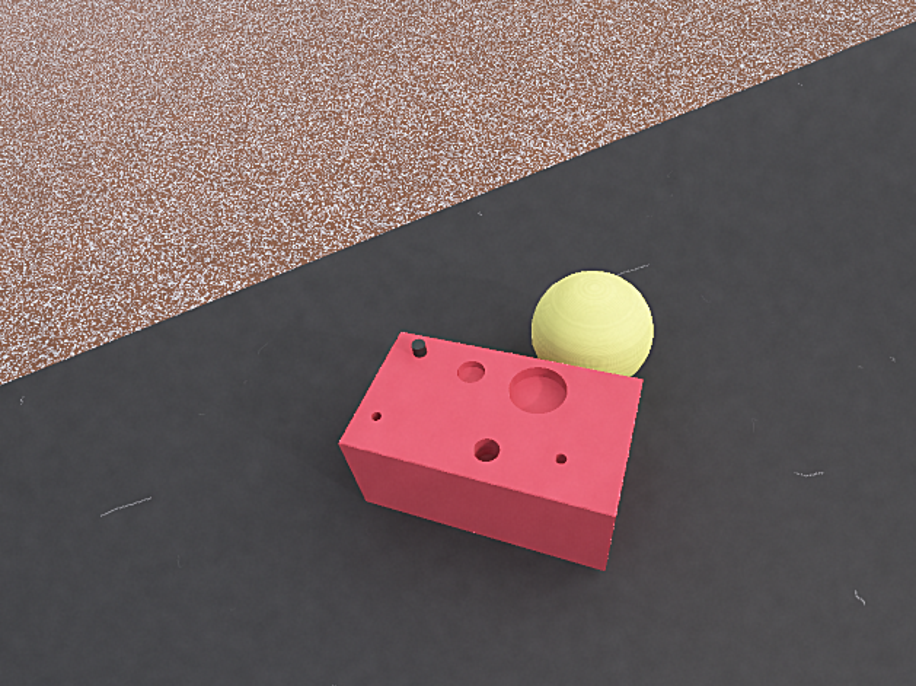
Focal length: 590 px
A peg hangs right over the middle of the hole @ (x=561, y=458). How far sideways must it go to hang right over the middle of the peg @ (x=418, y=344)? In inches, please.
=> 4 inches
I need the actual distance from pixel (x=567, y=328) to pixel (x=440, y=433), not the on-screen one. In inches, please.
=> 3 inches
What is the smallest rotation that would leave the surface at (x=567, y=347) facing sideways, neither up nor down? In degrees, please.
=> 27°
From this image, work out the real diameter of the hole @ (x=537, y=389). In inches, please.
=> 1 inch
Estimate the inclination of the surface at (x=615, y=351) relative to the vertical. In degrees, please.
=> 25°
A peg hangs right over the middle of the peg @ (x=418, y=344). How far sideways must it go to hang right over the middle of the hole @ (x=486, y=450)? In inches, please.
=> 3 inches
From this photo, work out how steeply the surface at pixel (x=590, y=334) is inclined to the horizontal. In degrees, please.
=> 47°
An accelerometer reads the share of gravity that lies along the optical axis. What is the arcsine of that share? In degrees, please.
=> 47°
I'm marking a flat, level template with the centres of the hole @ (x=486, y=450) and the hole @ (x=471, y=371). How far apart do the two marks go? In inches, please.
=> 2 inches
